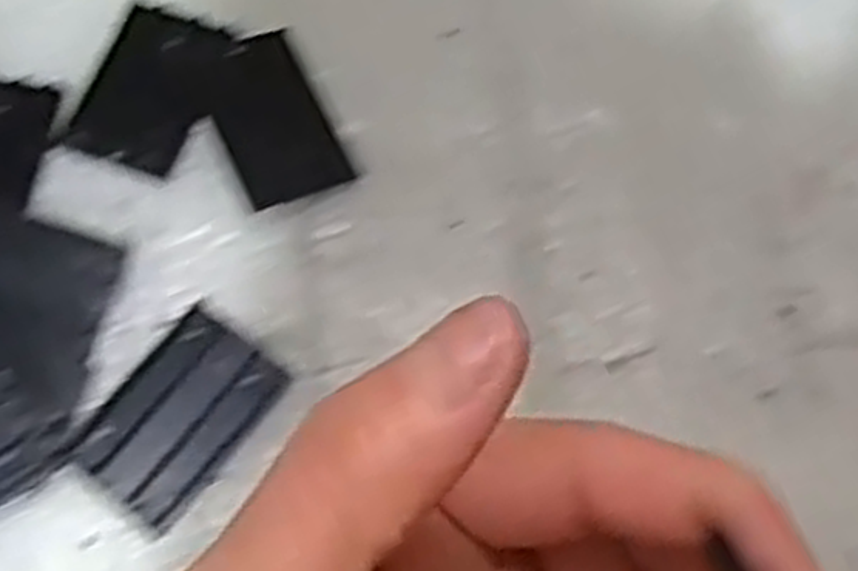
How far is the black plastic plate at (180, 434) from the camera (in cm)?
32.3
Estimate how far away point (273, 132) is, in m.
0.35
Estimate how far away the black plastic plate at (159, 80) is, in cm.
36.0
